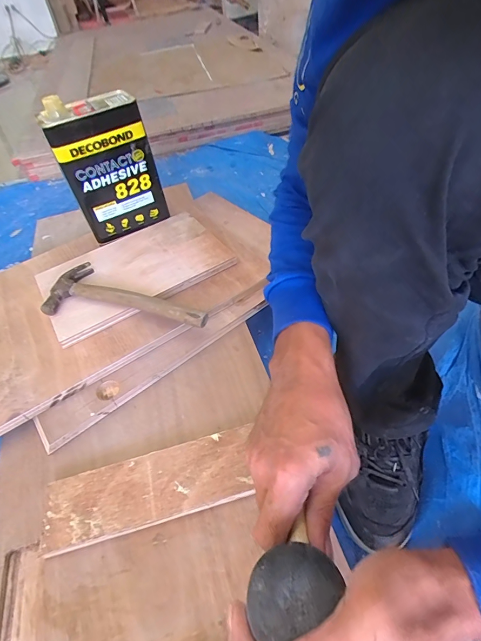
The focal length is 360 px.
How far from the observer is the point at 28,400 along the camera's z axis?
0.532m

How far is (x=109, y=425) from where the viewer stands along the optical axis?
53.0 cm

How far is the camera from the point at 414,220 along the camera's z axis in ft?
0.591

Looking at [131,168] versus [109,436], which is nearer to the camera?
[109,436]

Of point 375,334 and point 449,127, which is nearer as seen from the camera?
point 449,127

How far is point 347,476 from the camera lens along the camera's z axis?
0.269 m

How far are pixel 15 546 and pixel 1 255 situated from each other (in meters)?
0.842

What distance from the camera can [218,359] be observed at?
0.585 meters

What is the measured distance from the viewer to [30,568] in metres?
0.430

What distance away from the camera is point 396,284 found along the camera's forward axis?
0.747ft

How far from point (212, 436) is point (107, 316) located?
27.5 cm

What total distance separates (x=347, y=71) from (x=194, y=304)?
482mm

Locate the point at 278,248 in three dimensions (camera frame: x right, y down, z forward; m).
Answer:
(0.040, -0.075, 0.380)

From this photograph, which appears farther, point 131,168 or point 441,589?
point 131,168

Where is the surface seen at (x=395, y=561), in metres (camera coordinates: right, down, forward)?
(0.089, 0.137, 0.208)

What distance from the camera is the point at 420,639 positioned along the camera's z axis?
0.181m

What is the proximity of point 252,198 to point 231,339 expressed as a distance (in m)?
0.608

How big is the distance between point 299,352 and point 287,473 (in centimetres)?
9.6

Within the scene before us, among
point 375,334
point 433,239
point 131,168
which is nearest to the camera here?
point 433,239

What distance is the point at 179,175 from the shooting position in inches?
48.59

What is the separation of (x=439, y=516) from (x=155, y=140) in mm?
1328

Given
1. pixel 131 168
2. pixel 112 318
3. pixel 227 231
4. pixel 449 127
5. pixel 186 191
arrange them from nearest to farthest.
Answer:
1. pixel 449 127
2. pixel 112 318
3. pixel 131 168
4. pixel 227 231
5. pixel 186 191

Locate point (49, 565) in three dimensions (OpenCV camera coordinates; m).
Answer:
(-0.221, 0.283, 0.421)
